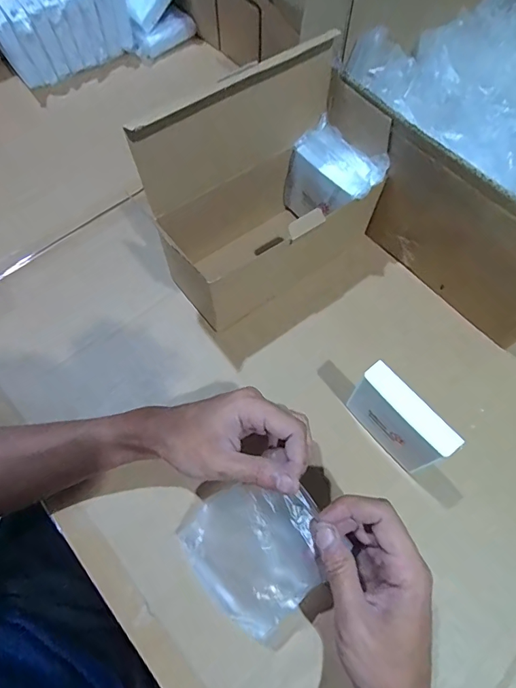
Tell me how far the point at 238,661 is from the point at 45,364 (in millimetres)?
320

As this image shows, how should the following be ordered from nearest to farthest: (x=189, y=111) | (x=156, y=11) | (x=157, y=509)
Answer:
1. (x=189, y=111)
2. (x=157, y=509)
3. (x=156, y=11)

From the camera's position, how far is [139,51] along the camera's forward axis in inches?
24.40

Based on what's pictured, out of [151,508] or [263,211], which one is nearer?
[151,508]

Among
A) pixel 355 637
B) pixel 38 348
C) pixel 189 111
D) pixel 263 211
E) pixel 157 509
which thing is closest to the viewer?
pixel 355 637

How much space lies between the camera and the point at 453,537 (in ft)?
1.207

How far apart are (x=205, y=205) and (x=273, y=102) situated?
0.112 m

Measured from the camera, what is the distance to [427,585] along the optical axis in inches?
10.60

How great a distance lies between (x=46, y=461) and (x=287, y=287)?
285 millimetres

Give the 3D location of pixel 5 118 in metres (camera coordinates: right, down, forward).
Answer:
(-0.357, -0.320, 0.578)

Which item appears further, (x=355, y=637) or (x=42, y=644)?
(x=42, y=644)

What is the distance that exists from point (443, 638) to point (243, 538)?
0.184 m

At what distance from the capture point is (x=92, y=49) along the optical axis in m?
0.611

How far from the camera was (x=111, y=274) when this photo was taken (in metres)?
0.467

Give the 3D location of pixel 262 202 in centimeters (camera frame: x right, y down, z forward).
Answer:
(0.5, -15.9, 46.2)

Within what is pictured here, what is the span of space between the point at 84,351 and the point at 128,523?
18.0 cm

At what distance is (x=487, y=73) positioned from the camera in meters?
0.440

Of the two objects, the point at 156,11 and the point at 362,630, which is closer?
the point at 362,630

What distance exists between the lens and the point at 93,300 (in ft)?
1.493

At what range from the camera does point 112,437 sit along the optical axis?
0.328 meters

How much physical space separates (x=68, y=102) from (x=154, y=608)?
0.663m

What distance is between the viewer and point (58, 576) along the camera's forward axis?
1.416 ft

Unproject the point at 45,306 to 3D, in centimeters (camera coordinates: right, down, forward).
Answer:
(-23.2, -4.1, 44.8)
